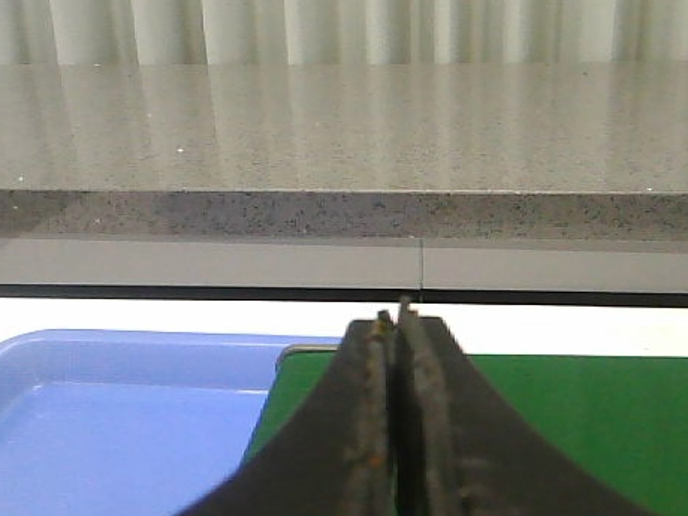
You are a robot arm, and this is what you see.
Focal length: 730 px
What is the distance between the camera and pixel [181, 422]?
44.9 centimetres, roughly.
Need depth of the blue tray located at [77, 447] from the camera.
I'd estimate 43.5 centimetres.
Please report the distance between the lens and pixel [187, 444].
43.1 centimetres or so.
